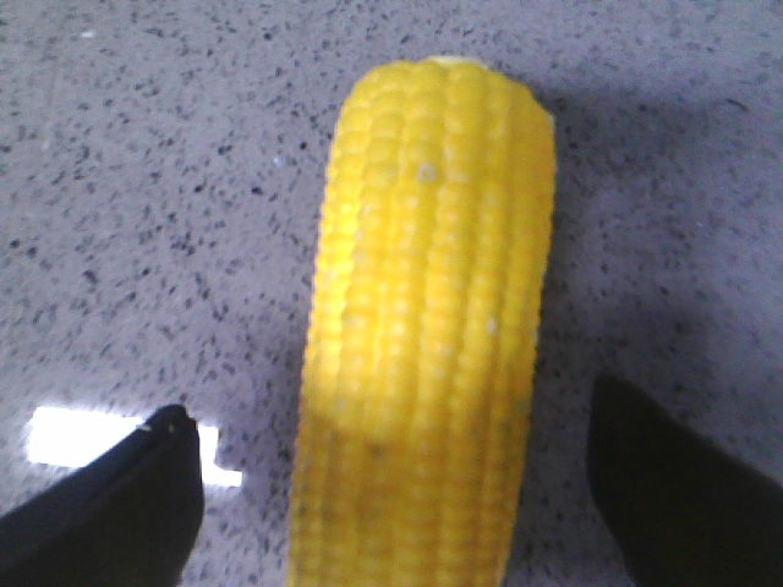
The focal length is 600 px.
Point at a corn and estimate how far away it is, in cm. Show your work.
Position in the image: (433, 247)
Endpoints: (310, 315), (535, 340)
Size in pixels = sqrt((535 - 310)^2 + (340 - 315)^2) = 226 px
Real size ≈ 4.7 cm
Distance = focal length * real size / size in pixels = 600 * 4.7 / 226 = 12.5 cm
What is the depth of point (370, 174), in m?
0.12
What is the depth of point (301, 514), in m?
0.12
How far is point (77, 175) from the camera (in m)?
0.17
